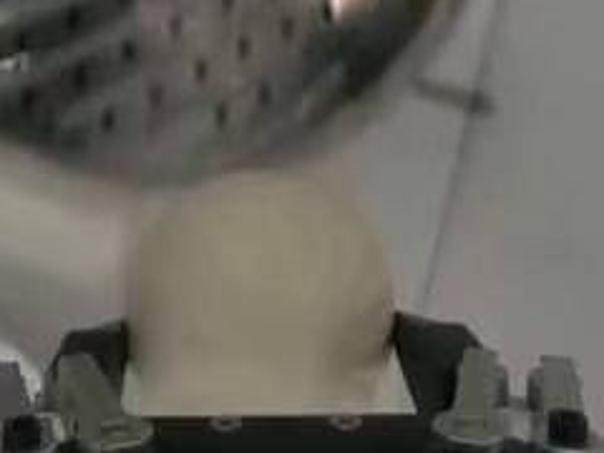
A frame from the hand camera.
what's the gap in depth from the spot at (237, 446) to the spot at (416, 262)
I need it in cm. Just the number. 43.7
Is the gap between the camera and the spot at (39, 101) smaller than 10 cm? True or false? False
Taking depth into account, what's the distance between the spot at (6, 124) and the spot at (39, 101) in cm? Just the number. 1.7
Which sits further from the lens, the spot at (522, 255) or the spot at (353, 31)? spot at (522, 255)
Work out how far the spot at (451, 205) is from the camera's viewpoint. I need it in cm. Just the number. 60.4
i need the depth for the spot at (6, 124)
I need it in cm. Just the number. 33.3
